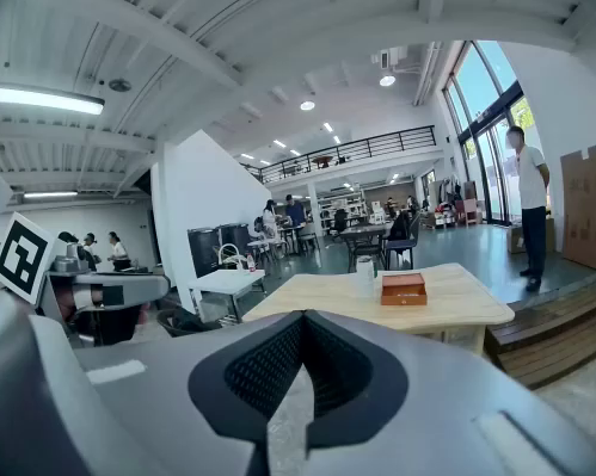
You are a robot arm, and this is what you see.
Going by depth from the camera, is the surface at [283, 289] the nearer one relative to the box near [405, 289]? Return a boolean. -> false
If you measured from the camera, would the surface at [424, 165] or the surface at [149, 202] be closer? -> the surface at [149, 202]
The surface at [149, 202] to the box near [405, 289], how far? -> about 6.47 metres
Which object has the greater depth, the surface at [407, 141] or the surface at [363, 63]? -> the surface at [407, 141]
